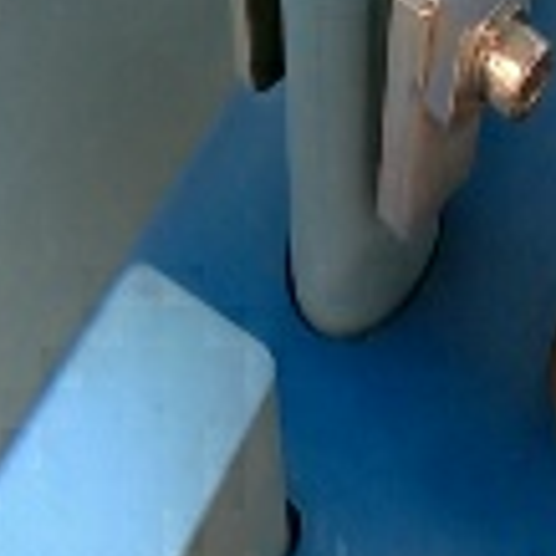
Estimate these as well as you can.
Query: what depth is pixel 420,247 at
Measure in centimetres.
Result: 16.3 cm
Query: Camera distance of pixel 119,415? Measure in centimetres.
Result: 10.6 cm
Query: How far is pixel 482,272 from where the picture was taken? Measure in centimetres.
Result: 17.3 cm
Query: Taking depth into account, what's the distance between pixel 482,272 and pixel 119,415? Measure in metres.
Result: 0.095 m
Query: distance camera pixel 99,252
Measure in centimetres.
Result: 24.0 cm
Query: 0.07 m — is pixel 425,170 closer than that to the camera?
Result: No
